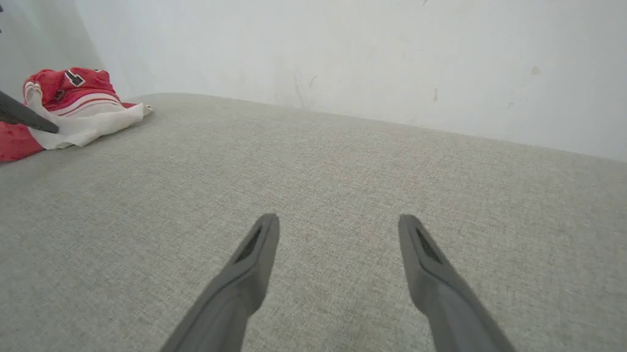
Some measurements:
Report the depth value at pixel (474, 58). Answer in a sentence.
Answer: Along the camera's viewing axis, pixel (474, 58) is 42 cm out.
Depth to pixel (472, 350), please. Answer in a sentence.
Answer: Along the camera's viewing axis, pixel (472, 350) is 6 cm out.
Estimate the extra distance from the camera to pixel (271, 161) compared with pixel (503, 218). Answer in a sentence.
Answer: Depth-wise, pixel (271, 161) exceeds pixel (503, 218) by 9 cm.
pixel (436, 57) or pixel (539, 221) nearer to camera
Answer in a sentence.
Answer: Of pixel (436, 57) and pixel (539, 221), nearest the camera position is pixel (539, 221).
